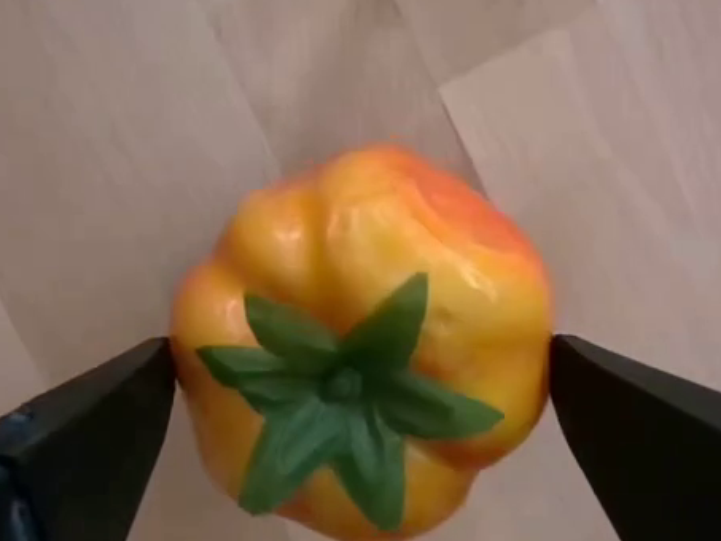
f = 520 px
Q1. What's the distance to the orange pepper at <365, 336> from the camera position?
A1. 9.1 cm

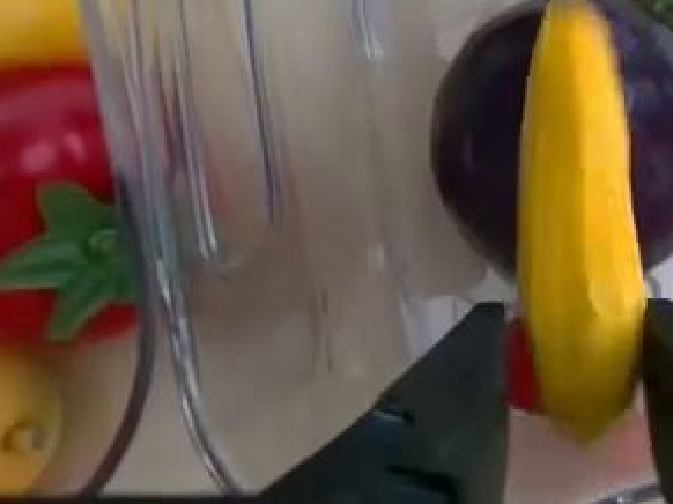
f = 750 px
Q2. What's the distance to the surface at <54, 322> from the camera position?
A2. 18.0 cm

